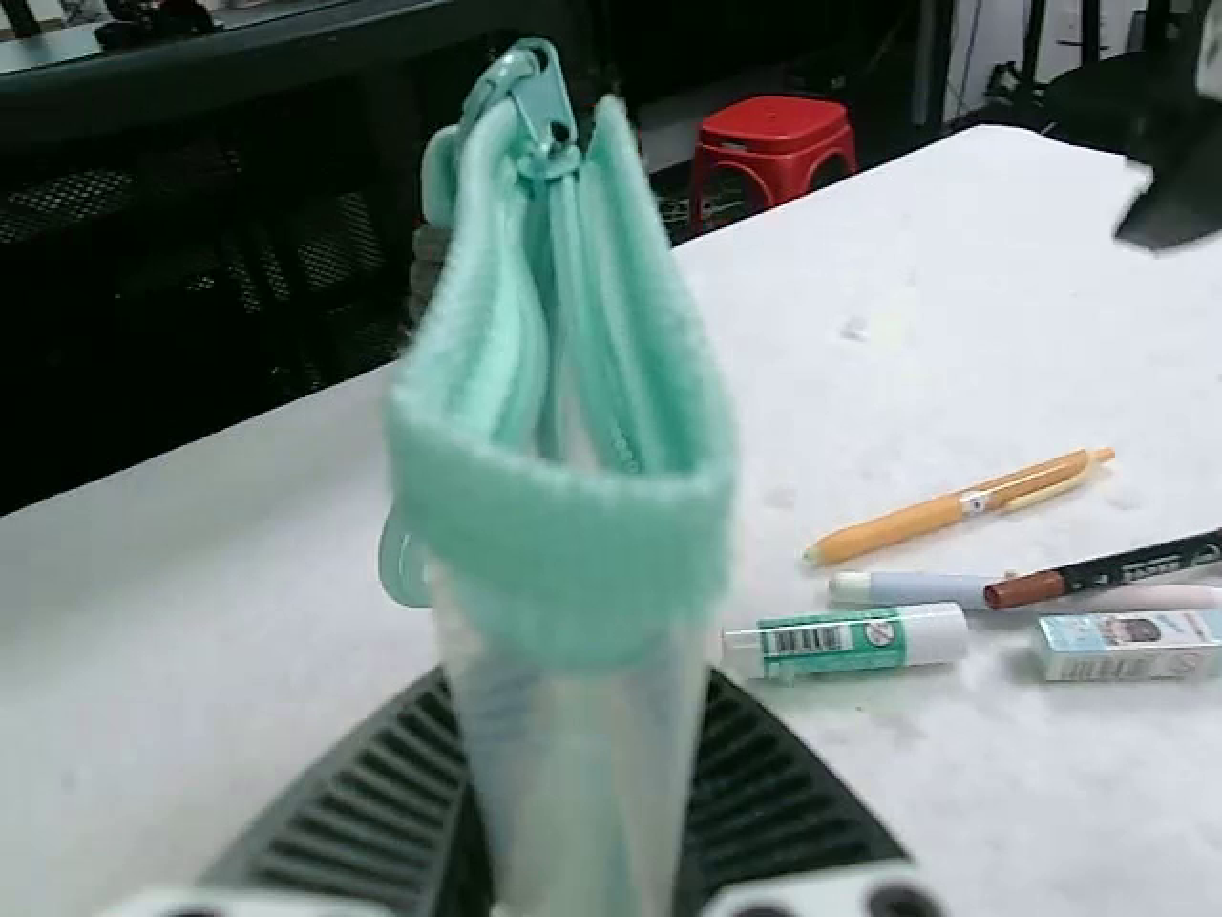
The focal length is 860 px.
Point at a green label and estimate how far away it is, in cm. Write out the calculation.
Location: (842, 640)
Endpoints: (760, 647), (903, 636)
Apparent size = sqrt((903 - 760)**2 + (647 - 636)**2) = 143 px
Actual size ~ 4.8 cm
Depth = focal length * actual size / apparent size = 860 * 4.8 / 143 = 28.9 cm
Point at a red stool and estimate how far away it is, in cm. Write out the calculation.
Location: (774, 138)
Endpoints: (692, 173), (849, 126)
Apparent size = sqrt((849 - 692)**2 + (173 - 126)**2) = 164 px
Actual size ~ 35.9 cm
Depth = focal length * actual size / apparent size = 860 * 35.9 / 164 = 188.3 cm
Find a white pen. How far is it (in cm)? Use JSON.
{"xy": [846, 587], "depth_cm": 31.8}
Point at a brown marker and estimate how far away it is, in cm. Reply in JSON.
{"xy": [1138, 564], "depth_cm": 29.7}
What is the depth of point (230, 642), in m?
0.345
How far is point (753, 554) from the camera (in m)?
0.345
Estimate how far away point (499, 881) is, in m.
0.101
